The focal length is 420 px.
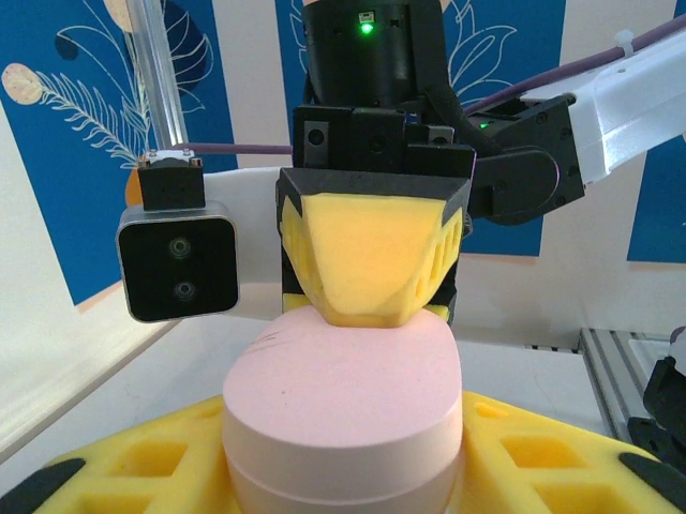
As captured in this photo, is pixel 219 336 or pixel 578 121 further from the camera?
pixel 219 336

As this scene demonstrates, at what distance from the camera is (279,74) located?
70.0cm

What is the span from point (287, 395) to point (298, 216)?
53mm

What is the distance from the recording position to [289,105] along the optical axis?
2.344 ft

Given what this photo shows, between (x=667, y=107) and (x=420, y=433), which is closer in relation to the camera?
(x=420, y=433)

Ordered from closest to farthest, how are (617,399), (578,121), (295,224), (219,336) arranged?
(295,224)
(578,121)
(617,399)
(219,336)

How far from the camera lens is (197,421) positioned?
7.4 centimetres

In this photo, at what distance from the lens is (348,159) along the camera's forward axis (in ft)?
0.51

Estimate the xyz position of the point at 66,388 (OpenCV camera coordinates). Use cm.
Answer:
(-41.2, 19.9, 62.1)

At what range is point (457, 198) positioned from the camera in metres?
0.12

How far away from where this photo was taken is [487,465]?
0.06 meters

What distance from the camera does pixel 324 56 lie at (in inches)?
7.93

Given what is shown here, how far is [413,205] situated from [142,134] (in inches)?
30.19

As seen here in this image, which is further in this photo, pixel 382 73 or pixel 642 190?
pixel 642 190

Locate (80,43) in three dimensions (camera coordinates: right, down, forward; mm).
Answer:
(-391, -314, 619)

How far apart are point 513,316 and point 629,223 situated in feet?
0.75

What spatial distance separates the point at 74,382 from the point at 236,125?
1.619 feet

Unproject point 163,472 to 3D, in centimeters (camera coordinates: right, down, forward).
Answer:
(-3.0, 3.6, 6.9)

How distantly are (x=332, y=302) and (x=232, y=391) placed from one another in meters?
0.03

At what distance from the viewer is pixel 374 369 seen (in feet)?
0.23

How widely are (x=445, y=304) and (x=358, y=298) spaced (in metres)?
0.07

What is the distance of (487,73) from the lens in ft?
2.00

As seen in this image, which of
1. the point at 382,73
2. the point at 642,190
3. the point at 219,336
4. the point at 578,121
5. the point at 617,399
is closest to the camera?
the point at 382,73
